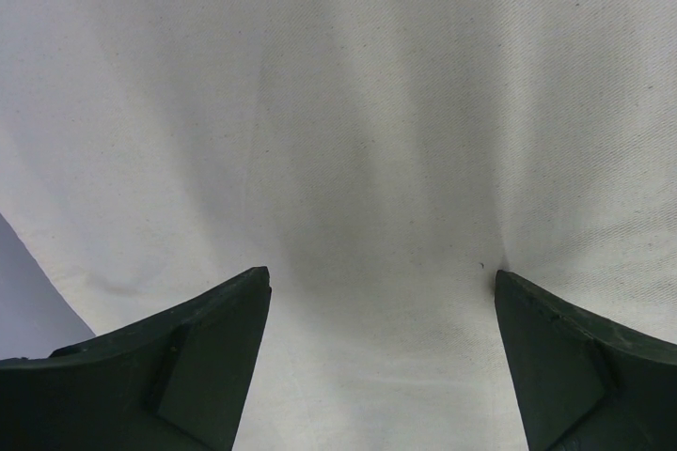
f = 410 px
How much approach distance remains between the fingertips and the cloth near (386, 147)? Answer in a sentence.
Ignoring sideways offset, the cloth near (386, 147) is ahead of the fingertips along the approach axis by 26 mm.
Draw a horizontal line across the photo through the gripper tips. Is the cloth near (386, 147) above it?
Yes.
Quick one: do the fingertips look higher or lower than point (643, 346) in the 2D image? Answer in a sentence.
The fingertips are higher in the 2D image.
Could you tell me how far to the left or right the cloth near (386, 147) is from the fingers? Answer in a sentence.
In the left-right direction, the cloth near (386, 147) is displaced from the claw by 2 mm right.
